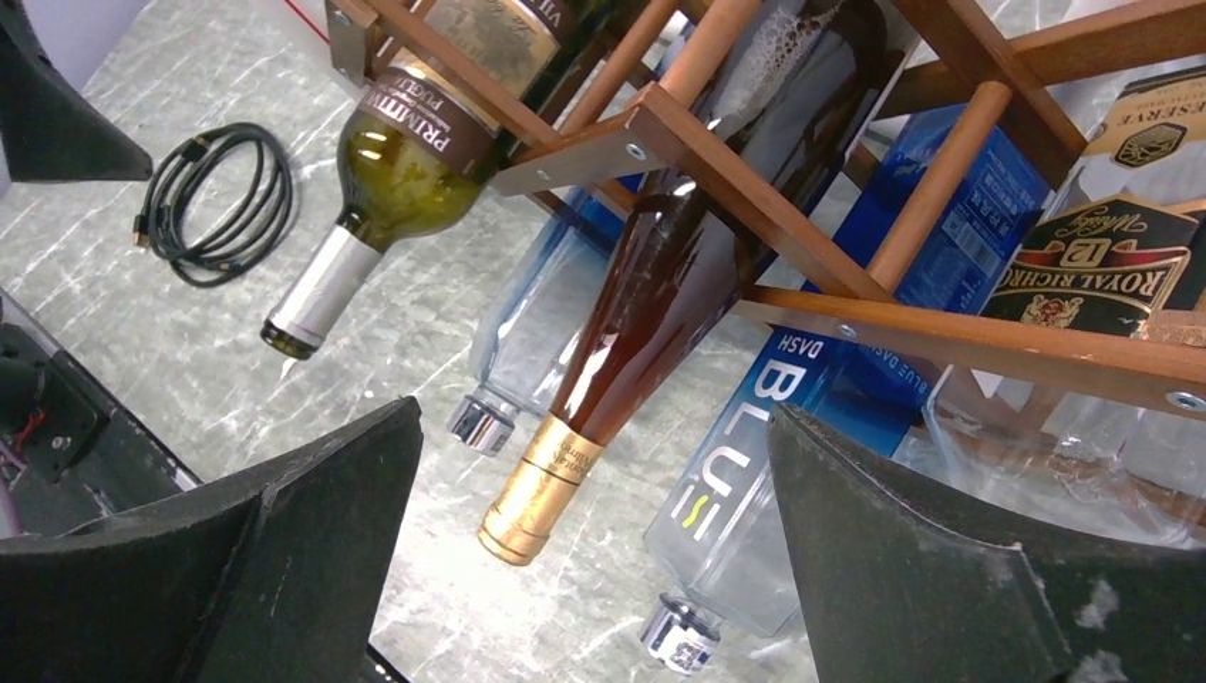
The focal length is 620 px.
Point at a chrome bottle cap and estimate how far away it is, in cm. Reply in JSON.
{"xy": [479, 426], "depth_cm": 34.3}
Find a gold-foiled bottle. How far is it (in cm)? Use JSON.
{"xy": [790, 98], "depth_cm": 24.5}
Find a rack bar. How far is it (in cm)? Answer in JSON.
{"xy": [956, 155], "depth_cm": 23.4}
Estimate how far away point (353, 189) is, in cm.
30.5
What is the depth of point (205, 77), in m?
0.647
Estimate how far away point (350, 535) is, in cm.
11.1
